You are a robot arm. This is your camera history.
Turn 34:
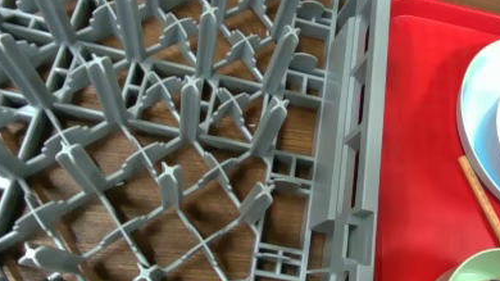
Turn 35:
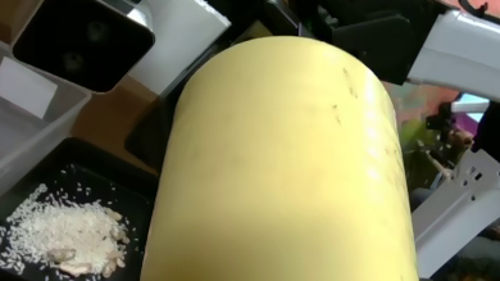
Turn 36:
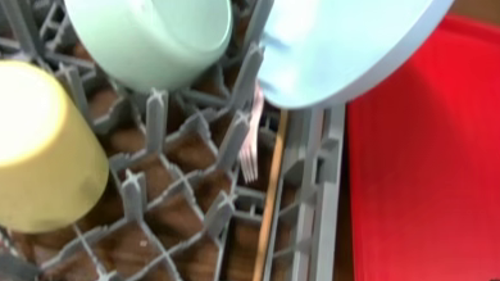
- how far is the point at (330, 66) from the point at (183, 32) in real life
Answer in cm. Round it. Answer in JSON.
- {"answer_cm": 10}
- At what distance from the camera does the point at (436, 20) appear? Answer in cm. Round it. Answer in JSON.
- {"answer_cm": 21}
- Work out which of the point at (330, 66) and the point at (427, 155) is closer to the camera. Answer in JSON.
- {"answer": "point at (330, 66)"}
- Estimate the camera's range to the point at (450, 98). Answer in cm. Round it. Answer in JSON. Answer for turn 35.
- {"answer_cm": 227}
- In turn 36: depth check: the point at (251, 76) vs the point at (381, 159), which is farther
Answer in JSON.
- {"answer": "point at (381, 159)"}
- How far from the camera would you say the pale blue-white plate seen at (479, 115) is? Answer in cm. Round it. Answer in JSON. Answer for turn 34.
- {"answer_cm": 36}
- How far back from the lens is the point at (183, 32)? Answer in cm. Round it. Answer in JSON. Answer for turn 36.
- {"answer_cm": 26}
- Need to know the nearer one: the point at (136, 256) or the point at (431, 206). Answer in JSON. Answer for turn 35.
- {"answer": "point at (431, 206)"}
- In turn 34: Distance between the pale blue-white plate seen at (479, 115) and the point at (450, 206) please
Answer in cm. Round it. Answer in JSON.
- {"answer_cm": 9}
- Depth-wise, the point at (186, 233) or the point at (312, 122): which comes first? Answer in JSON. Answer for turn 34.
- {"answer": "point at (186, 233)"}
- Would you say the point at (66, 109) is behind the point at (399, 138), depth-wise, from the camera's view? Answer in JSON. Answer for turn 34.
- {"answer": false}
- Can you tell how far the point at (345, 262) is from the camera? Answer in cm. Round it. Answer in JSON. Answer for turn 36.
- {"answer_cm": 33}
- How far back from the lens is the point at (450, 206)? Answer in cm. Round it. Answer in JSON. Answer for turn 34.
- {"answer_cm": 34}
